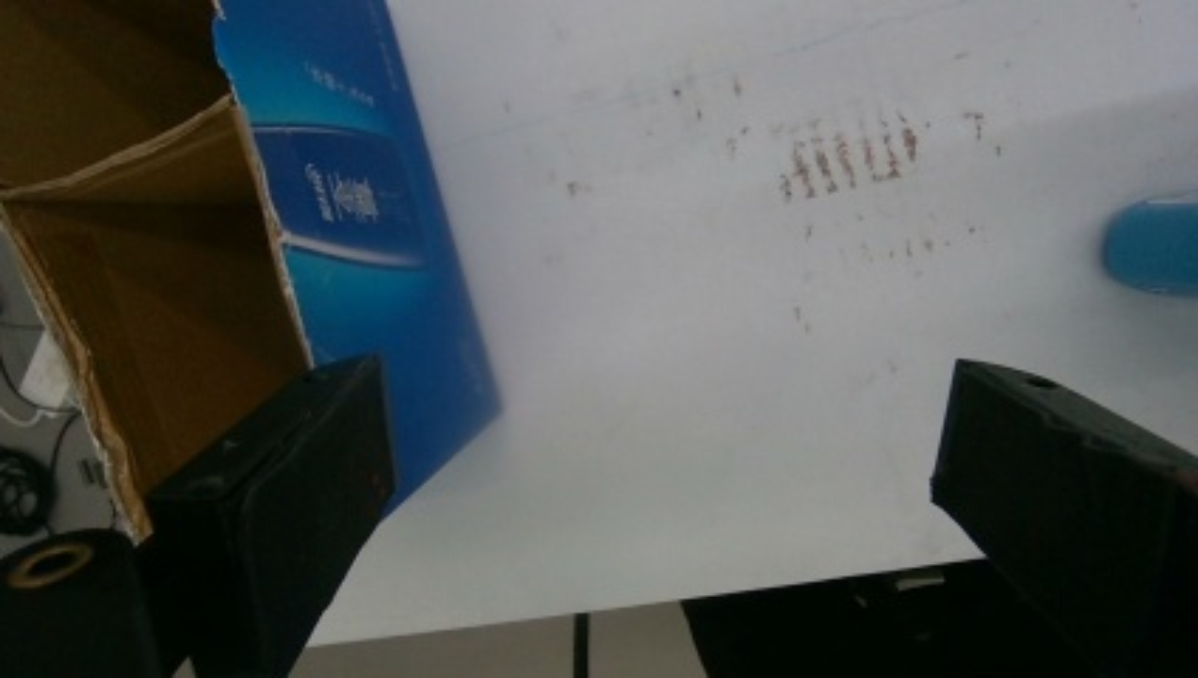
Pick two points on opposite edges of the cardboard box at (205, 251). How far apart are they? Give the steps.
Actual size: about 17.8 cm
Edge pixels: (39, 299), (436, 186)
Apparent size = sqrt((436 - 39)^2 + (299 - 186)^2) = 413 px
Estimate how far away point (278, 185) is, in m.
0.205
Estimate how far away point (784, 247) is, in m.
0.338
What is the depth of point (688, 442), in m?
0.365
